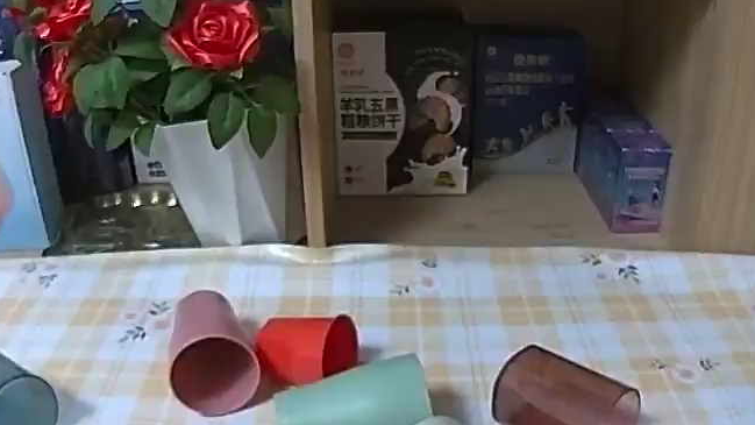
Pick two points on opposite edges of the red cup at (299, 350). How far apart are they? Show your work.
Physical size: about 8.0 cm
Edges: (257, 353), (357, 347)
Apparent size = sqrt((357 - 257)^2 + (353 - 347)^2) = 100 px
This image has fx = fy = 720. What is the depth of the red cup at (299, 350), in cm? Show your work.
Depth = focal length * physical size / apparent size = 720 * 8.0 / 100 = 57.6 cm
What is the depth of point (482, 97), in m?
0.953
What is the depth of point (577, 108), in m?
0.967
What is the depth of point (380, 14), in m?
0.934
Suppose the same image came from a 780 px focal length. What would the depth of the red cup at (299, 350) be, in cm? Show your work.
Depth = focal length * physical size / apparent size = 780 * 8.0 / 100 = 62.4 cm
